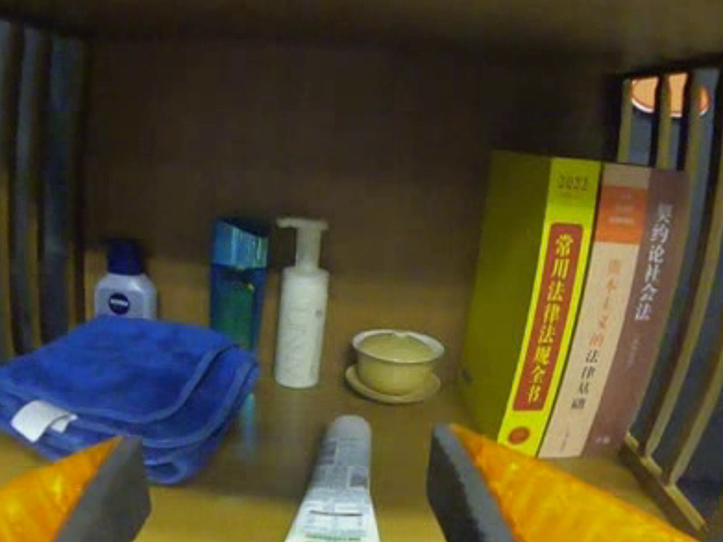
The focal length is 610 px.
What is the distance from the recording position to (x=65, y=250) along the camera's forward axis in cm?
56.6

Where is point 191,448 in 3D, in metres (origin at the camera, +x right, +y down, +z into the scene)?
(-0.112, 0.141, 0.386)

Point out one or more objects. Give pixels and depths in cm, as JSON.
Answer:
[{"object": "wooden countertop", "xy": [220, 537], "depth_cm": 34.4}, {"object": "tube", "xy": [335, 489], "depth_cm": 38.0}]

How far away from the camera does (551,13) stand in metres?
0.338

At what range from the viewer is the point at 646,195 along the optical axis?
0.414m

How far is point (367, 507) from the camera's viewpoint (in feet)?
1.200

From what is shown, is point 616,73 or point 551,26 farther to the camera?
point 616,73

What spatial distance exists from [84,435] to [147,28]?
0.385m

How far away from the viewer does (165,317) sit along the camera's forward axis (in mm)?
622

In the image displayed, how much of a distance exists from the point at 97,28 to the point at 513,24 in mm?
355

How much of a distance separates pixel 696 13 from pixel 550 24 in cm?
11.4

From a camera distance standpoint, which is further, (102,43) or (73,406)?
(102,43)

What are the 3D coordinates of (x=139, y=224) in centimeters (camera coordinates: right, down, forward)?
(-22.8, -5.2, 59.4)

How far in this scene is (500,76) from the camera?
1.808 feet

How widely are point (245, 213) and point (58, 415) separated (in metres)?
0.298

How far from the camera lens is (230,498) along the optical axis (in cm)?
38.9

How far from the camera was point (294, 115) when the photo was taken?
56.3cm

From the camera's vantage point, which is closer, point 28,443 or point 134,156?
point 28,443
